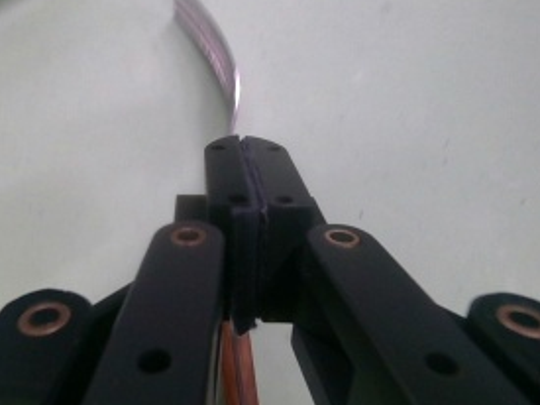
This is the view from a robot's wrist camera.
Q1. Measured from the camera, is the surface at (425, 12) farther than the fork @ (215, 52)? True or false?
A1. True

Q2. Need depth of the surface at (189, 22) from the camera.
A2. The camera is 0.16 m from the surface at (189, 22).

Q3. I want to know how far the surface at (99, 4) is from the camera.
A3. 0.15 m or so.

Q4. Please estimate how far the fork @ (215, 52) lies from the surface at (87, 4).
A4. They're about 0.05 m apart.

